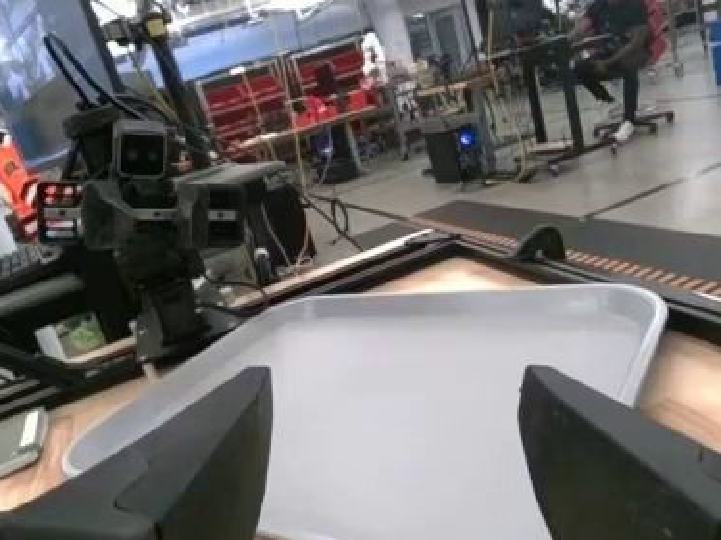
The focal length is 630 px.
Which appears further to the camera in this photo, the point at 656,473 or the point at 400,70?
the point at 400,70

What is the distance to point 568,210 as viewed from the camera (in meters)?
3.833

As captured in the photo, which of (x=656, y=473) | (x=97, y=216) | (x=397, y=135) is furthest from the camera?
(x=397, y=135)

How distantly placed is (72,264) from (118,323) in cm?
13.6

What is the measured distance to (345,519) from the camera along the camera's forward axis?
1.268 feet

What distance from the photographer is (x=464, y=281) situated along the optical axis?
752mm

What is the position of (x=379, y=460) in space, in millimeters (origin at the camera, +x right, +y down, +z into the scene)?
(13, 134, 438)

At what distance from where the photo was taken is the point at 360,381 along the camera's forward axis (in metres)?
0.558

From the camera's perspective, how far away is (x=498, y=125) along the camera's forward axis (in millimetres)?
5097

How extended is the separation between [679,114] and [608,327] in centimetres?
543.1

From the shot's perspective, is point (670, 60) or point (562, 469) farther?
point (670, 60)

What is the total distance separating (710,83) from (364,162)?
9.855ft

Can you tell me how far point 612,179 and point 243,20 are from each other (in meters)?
3.010

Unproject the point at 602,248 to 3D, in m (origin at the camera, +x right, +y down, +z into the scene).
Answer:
(1.229, -0.106, 3.218)

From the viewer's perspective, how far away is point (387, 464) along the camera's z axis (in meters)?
0.430

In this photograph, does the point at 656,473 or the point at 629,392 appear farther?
the point at 629,392

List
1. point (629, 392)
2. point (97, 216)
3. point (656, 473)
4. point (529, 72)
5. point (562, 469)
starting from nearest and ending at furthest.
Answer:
point (656, 473) → point (562, 469) → point (629, 392) → point (97, 216) → point (529, 72)

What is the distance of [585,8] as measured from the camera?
4816mm

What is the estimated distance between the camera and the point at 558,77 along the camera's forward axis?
4955 mm

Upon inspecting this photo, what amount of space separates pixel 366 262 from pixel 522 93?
14.902 feet

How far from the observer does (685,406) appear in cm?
40.8

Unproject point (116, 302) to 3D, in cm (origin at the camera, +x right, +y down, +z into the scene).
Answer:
(-42.6, 5.7, 106.9)

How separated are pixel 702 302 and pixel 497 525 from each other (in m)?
0.270
